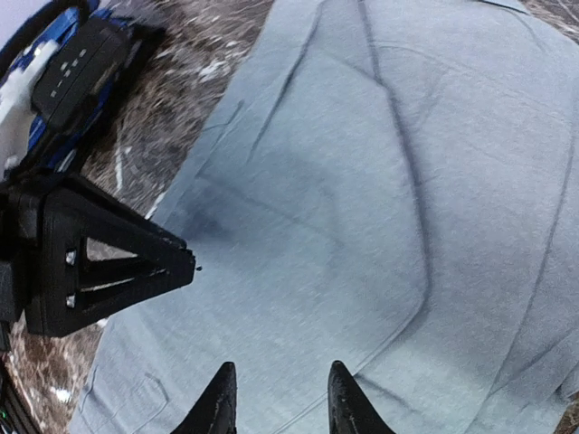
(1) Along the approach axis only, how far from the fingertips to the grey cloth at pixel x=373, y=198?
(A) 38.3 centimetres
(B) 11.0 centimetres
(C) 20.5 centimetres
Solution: (B) 11.0 centimetres
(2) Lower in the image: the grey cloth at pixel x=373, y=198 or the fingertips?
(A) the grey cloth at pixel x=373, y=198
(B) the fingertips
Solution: (B) the fingertips
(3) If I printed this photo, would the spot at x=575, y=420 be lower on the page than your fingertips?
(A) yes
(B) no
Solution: (A) yes
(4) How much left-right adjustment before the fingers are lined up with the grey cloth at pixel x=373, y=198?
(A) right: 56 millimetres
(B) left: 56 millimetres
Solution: (A) right: 56 millimetres
